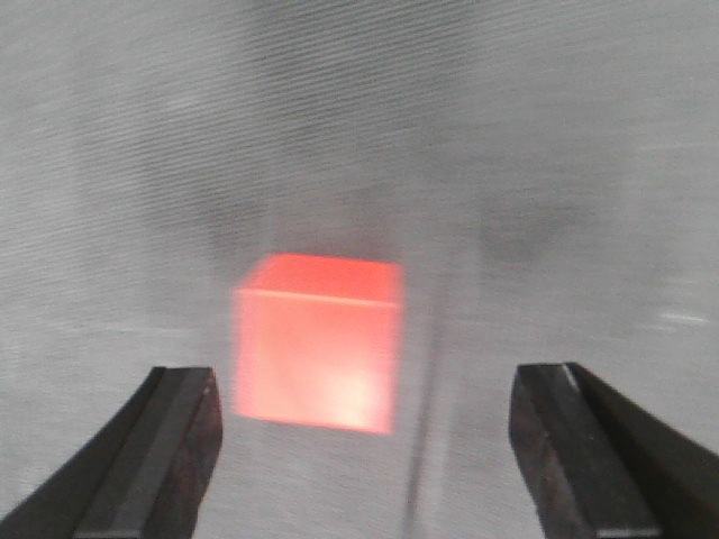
<question>What's the actual width across the red magnetic block? I need it in cm. Round it.</question>
<answer>5 cm</answer>
<question>So how far away from us is the red magnetic block in this picture? I need it in cm. Round it.</question>
<answer>13 cm</answer>
